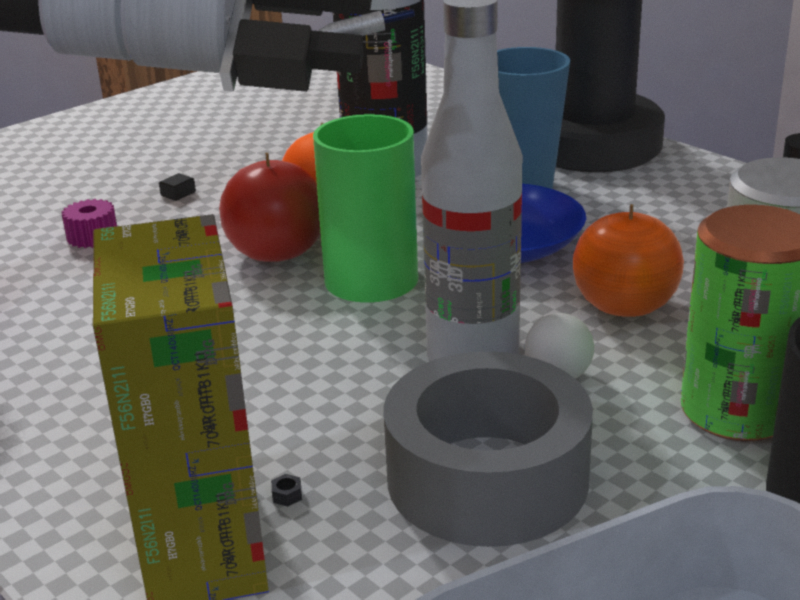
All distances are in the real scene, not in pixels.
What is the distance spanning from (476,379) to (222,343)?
0.20 meters

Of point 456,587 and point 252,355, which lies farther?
point 252,355

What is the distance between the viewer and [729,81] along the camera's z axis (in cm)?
297.8

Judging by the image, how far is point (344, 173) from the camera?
2.532 feet

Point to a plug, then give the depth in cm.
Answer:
(366, 23), 61.4 cm

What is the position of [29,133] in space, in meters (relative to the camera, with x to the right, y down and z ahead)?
(-0.362, -0.163, 1.132)

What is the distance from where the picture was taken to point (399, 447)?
596mm

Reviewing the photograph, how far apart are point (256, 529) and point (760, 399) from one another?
0.948 ft

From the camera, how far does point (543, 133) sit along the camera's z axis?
926mm

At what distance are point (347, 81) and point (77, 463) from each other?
0.43 metres

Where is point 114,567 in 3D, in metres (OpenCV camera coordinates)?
(-0.146, 0.137, 0.592)

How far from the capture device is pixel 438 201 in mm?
678

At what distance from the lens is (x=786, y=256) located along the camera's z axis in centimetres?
60.2

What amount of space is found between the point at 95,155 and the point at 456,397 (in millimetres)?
557

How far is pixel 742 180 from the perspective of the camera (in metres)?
0.68

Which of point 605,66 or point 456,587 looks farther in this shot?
point 605,66

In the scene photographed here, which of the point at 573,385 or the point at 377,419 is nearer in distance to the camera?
the point at 573,385

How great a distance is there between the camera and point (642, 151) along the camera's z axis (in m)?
1.00
